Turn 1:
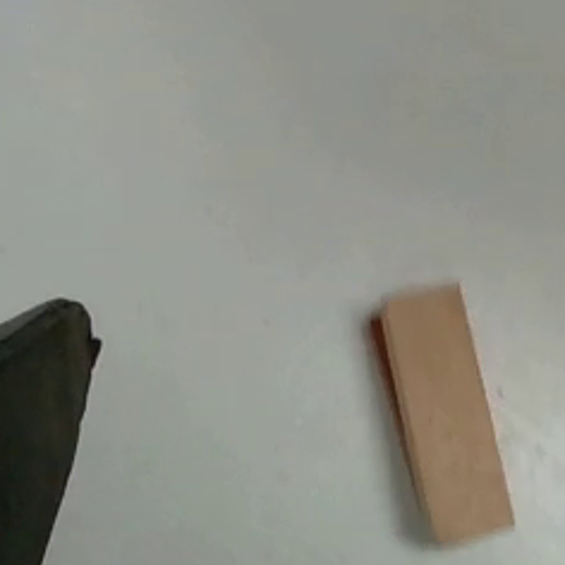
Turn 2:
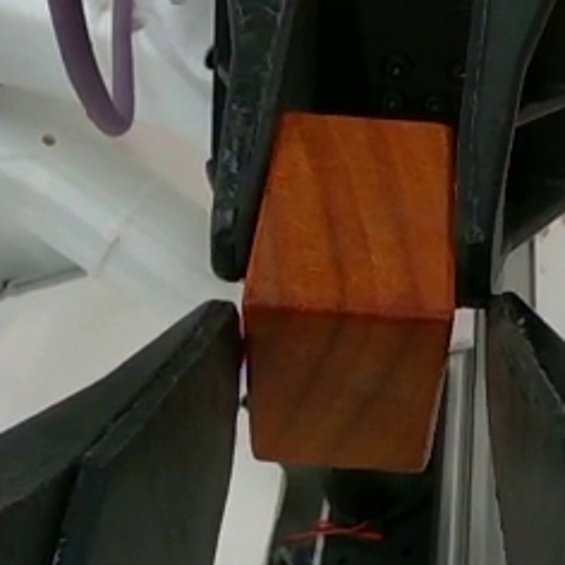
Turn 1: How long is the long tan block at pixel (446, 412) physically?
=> About 8.8 cm.
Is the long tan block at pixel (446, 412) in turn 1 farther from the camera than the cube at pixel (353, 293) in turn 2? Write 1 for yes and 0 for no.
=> 1
